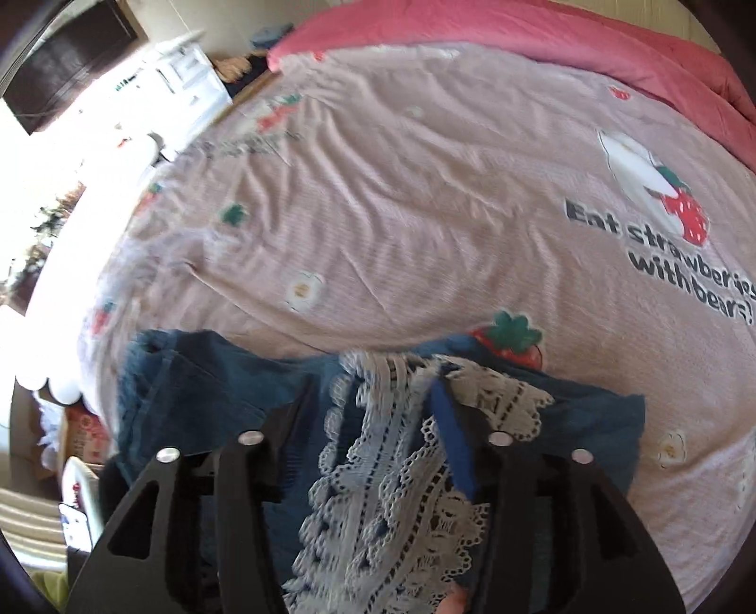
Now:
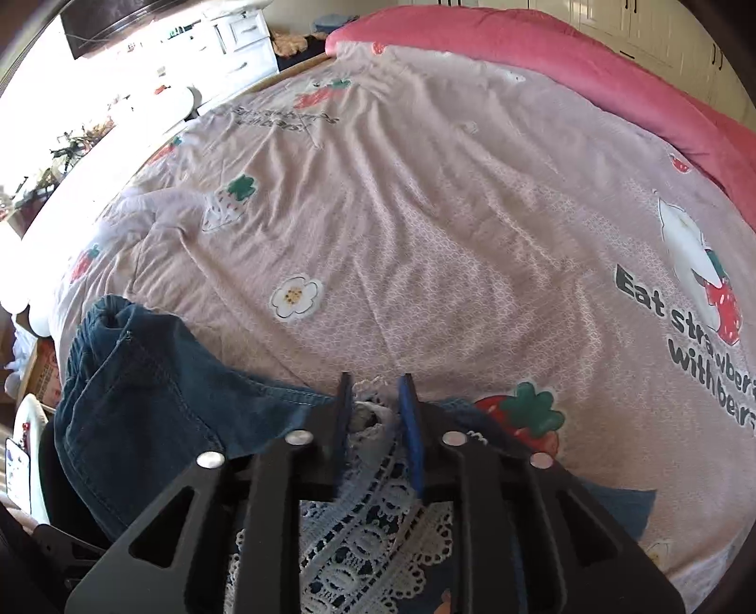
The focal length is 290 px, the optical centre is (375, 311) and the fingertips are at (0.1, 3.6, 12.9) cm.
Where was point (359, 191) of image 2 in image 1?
[333, 193]
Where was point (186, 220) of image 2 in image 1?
[191, 254]
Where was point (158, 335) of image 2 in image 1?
[199, 347]
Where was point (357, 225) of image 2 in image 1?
[338, 222]
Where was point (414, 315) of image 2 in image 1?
[399, 280]
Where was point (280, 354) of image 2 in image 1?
[302, 337]
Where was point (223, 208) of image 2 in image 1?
[221, 236]
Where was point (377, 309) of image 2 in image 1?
[369, 283]
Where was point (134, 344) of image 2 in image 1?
[179, 360]
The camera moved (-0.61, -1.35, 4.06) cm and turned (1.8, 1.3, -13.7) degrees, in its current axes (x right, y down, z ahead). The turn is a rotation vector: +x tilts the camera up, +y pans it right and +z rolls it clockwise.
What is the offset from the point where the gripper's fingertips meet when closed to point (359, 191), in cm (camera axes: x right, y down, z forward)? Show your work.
In image 1: (333, 193)
Lens distortion: small
Without the rotation = (333, 193) rotated by (-1.8, -1.3, 13.7) degrees = (355, 196)
Disparity in y = 196 - 191 = 5 px, too small to triangulate
Depth by eye ≈ 21.9 cm
Right of the camera ≈ -1.3 cm
Down from the camera ≈ -9.7 cm
Offset = (right, down, depth) - fingertips = (-1.3, -9.7, 21.9) - (0.1, 3.6, 12.9) = (-1.4, -13.3, 9.0) cm
Would the fingertips close on that exact spot? no
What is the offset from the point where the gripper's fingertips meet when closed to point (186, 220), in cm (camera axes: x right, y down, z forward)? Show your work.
In image 1: (191, 254)
Lens distortion: too large to triangulate
Depth by eye ≈ 24.7 cm
Right of the camera ≈ -19.8 cm
Down from the camera ≈ -9.6 cm
Offset = (right, down, depth) - fingertips = (-19.8, -9.6, 24.7) - (0.1, 3.6, 12.9) = (-19.9, -13.2, 11.8) cm
Would the fingertips close on that exact spot? no
